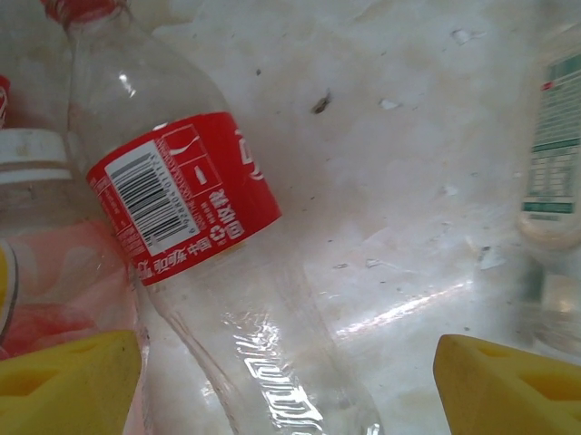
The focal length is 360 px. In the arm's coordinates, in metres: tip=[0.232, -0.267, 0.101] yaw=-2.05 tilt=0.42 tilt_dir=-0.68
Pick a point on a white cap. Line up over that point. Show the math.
White cap: pixel (33, 154)
Going straight down, the gripper lands at: (275, 299)
Offset right in the picture ~ -0.090 m
Offset up in the picture ~ 0.057 m
Picture right, in the arm's axes = (cos(yaw), sin(yaw)) = (cos(-2.05), sin(-2.05)) = (-0.461, -0.887)
Picture up, in the arm's axes = (-sin(yaw), cos(yaw)) = (0.887, -0.461)
Move = offset right * picture right + offset up * picture up = -0.090 * (-0.461, -0.887) + 0.057 * (0.887, -0.461) = (0.092, 0.054) m
New position = tip + move = (0.232, -0.267) + (0.092, 0.054) = (0.324, -0.213) m
Length of the move = sqrt(0.092**2 + 0.054**2) = 0.107 m
Lined up before the move (within 0.02 m)? 0.107 >= 0.02, so no
